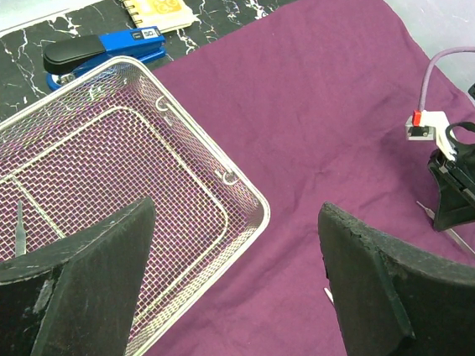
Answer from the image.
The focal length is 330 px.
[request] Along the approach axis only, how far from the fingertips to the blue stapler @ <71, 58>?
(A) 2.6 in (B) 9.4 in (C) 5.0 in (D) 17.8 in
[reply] B
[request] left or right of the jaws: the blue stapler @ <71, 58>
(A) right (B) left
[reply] B
